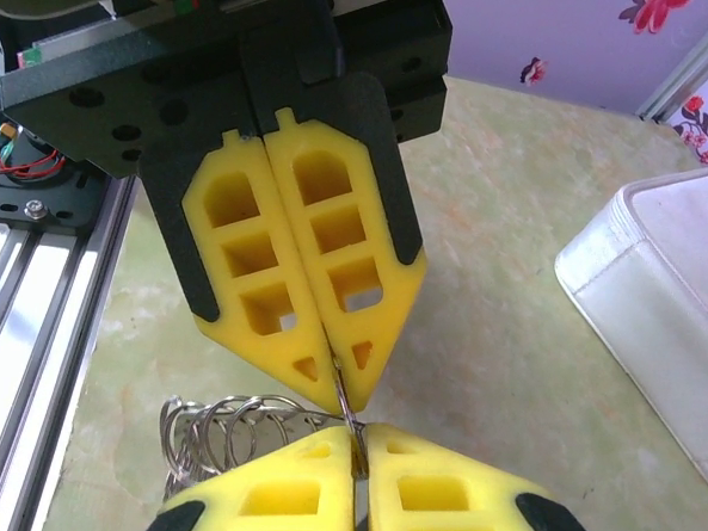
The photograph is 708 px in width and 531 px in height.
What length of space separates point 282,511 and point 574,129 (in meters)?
0.659

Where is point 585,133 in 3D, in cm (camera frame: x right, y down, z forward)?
(30.9, -17.7, 61.9)

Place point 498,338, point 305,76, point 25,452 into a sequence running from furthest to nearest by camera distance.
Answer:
point 498,338 → point 25,452 → point 305,76

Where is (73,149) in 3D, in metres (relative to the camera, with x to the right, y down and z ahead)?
(-0.068, -0.028, 0.112)

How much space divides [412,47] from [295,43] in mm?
36

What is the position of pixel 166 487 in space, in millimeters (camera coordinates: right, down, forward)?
(-104, 123, 255)

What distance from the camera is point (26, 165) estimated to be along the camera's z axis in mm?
338

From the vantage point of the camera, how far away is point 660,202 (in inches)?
15.36

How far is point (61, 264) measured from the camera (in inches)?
12.38

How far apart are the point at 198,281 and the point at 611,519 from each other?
13.60 inches

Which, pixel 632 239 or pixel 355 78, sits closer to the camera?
pixel 355 78

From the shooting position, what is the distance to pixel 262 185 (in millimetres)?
96

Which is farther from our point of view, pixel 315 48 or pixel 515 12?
pixel 515 12

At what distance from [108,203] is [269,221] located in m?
0.311

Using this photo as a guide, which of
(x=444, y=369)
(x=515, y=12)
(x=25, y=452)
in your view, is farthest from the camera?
(x=515, y=12)

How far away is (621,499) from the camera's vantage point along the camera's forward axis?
325 millimetres

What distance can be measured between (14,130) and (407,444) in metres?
0.412

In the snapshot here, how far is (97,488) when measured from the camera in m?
0.246

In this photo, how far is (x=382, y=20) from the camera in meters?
0.116

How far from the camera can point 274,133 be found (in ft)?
0.311

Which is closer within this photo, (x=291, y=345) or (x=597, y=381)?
(x=291, y=345)

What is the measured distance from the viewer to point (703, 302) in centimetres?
33.5

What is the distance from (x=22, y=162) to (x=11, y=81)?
0.302 meters
